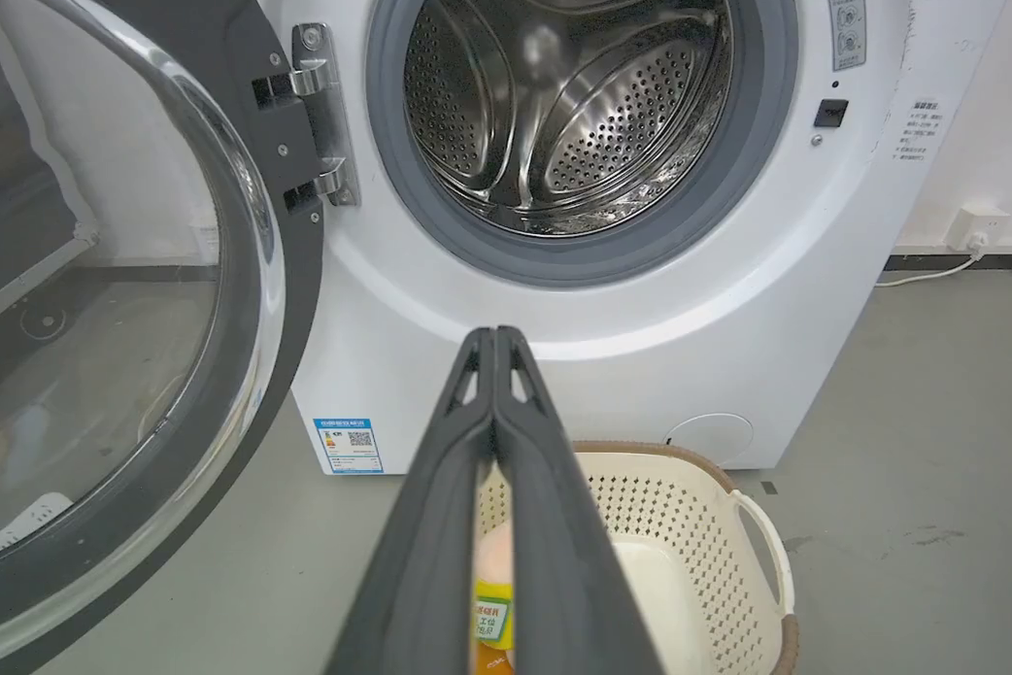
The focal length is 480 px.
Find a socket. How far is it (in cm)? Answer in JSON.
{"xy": [979, 219], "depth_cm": 95.8}
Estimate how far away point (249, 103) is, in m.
0.292
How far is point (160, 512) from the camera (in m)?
0.239
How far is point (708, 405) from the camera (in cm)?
54.9
